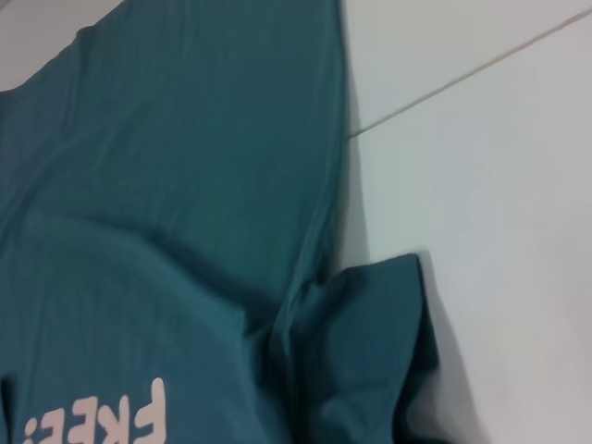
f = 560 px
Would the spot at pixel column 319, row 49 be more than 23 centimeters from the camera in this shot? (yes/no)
yes
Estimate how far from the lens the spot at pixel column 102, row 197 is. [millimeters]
I'd estimate 529 millimeters.
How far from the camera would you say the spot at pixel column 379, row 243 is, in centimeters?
Somewhere near 32.8 centimeters.
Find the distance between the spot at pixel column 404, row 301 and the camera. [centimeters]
Its depth is about 30.0 centimeters.
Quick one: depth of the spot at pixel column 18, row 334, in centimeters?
Estimated at 52.6 centimeters.
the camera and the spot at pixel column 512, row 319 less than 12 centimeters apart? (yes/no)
no
